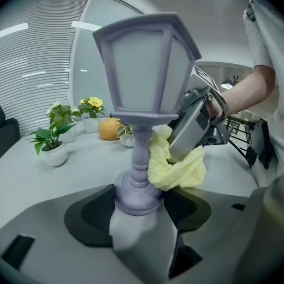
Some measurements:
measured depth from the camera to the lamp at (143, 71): 3.5 cm
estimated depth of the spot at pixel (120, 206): 8.5 cm
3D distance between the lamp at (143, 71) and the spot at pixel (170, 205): 11.4 cm
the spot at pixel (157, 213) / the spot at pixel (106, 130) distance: 25.9 cm
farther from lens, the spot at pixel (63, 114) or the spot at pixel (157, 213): the spot at pixel (63, 114)
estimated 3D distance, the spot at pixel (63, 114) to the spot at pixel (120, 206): 29.1 cm
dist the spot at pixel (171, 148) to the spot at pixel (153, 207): 7.2 cm
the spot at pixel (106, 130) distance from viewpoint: 26.3 cm
